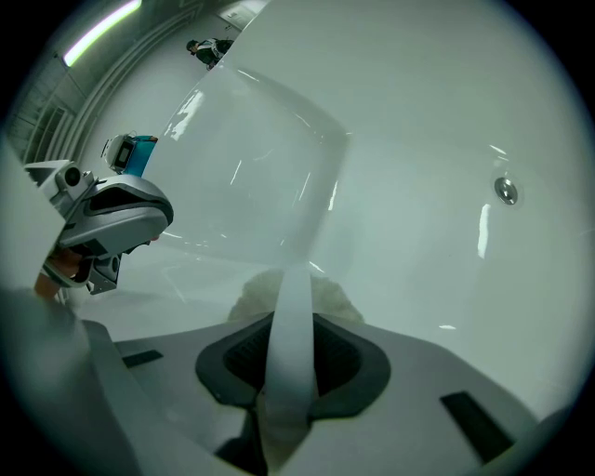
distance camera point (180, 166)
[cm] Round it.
28
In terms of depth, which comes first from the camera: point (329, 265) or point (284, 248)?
point (329, 265)
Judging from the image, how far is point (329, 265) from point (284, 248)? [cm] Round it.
14
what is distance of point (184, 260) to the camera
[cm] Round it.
32
